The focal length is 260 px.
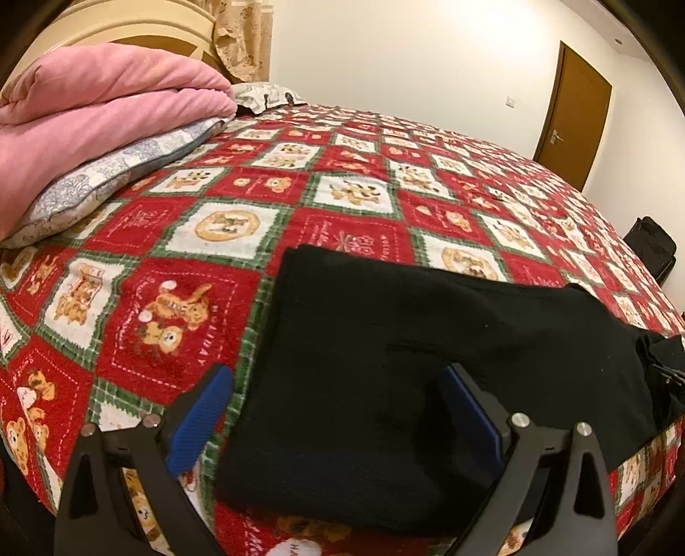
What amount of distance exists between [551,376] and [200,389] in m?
0.176

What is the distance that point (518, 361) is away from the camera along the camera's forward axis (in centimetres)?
11.2

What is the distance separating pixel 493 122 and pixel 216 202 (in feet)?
8.349

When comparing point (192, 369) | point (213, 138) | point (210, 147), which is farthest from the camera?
point (213, 138)

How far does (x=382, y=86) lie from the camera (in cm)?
158.3

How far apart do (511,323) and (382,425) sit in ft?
0.318

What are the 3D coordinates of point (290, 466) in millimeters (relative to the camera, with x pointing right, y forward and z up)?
(-16, 78, -62)

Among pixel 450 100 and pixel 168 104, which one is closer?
pixel 168 104

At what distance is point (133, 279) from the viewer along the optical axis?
0.138 m

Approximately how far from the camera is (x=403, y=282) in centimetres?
13.0

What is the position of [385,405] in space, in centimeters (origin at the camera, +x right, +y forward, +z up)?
(2.0, 9.6, -4.5)

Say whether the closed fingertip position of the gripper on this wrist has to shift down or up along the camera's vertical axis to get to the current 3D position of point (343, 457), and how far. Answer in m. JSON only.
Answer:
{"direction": "down", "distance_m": 0.026}

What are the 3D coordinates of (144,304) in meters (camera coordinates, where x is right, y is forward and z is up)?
(-0.114, 0.127, -0.007)

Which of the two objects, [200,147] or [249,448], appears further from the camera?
[200,147]

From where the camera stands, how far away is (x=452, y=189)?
333 mm

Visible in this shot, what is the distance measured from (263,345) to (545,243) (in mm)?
367

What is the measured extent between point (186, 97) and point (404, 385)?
1.611ft

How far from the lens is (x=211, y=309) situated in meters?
0.132

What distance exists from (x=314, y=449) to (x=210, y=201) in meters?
0.220

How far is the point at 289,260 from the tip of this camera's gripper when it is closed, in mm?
55

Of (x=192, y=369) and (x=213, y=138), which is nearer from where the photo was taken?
(x=192, y=369)

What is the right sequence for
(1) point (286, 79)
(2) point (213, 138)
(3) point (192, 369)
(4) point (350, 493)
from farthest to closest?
(1) point (286, 79), (2) point (213, 138), (3) point (192, 369), (4) point (350, 493)

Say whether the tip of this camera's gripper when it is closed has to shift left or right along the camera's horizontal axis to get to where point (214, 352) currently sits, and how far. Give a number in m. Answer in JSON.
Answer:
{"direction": "left", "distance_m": 0.058}

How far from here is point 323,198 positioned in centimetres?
23.6

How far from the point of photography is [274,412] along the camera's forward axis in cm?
9.0

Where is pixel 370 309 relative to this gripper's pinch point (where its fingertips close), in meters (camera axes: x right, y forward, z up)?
(0.017, -0.010, 0.027)

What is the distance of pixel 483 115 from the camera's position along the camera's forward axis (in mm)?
1630
